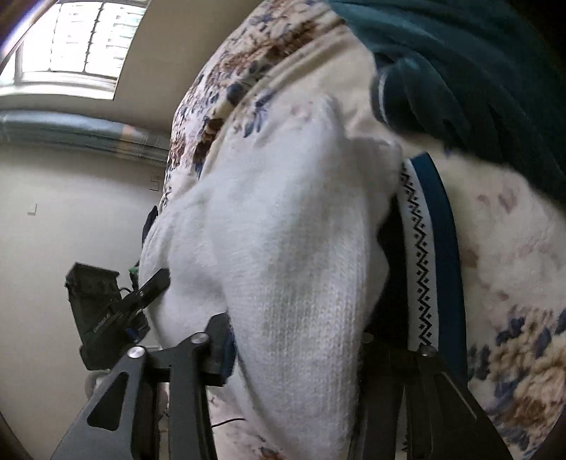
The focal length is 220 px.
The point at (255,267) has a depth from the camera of 77 millimetres.
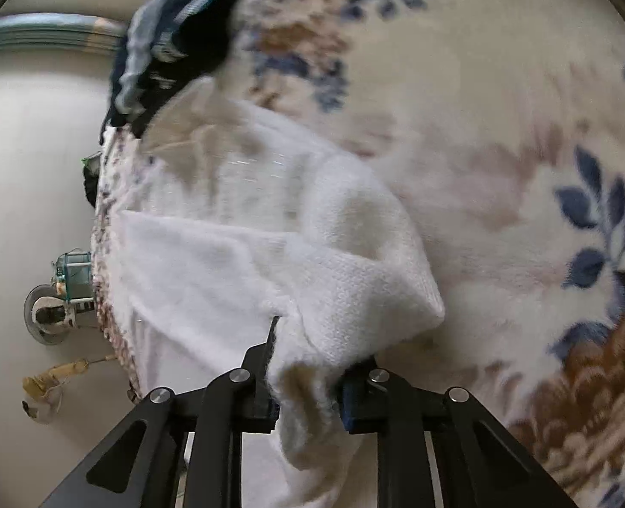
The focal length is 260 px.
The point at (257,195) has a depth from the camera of 196 millimetres.
